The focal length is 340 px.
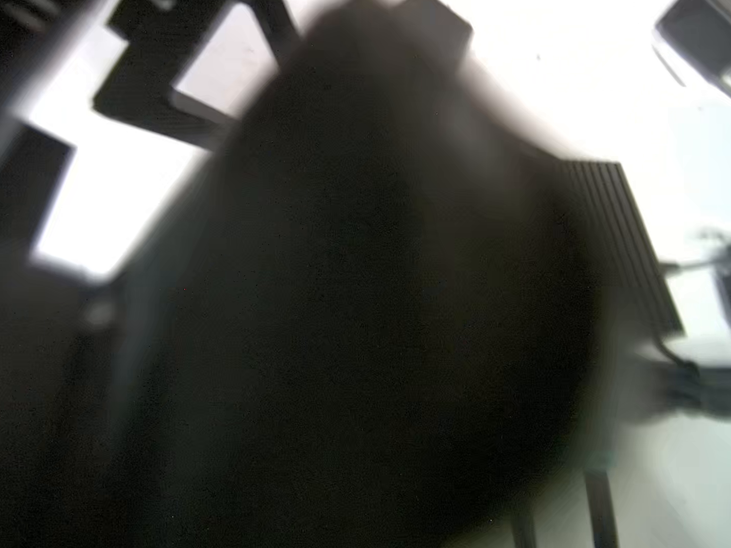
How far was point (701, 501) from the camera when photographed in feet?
0.41

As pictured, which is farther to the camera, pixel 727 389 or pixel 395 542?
pixel 727 389

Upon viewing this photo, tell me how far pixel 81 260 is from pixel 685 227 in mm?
233

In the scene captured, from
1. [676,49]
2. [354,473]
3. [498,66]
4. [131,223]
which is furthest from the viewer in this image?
[676,49]

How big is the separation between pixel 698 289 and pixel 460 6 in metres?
0.18

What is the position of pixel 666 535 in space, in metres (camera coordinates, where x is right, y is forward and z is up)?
(0.105, 0.121, -0.085)

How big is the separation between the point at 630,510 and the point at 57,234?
0.22 meters

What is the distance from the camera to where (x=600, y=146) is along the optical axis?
16.9 centimetres

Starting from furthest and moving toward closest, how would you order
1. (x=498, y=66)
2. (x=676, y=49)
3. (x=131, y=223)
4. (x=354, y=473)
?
(x=676, y=49)
(x=498, y=66)
(x=131, y=223)
(x=354, y=473)

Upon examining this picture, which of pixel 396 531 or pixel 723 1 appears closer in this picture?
pixel 396 531

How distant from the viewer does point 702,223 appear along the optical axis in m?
0.14

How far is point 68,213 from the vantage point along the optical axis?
12.9 centimetres

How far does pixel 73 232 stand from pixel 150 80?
0.07m

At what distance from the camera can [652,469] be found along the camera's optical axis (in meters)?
0.13

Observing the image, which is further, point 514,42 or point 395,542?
point 514,42

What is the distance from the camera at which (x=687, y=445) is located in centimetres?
13.0

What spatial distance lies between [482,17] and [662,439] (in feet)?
0.67

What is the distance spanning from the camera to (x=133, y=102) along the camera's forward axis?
0.10 meters

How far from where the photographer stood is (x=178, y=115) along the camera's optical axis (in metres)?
0.11

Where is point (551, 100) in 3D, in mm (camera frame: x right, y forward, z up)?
(96, 174, 84)

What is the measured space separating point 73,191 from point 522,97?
0.20 meters

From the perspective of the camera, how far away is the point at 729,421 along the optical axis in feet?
0.44

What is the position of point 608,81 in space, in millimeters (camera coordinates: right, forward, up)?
(134, 183, 99)
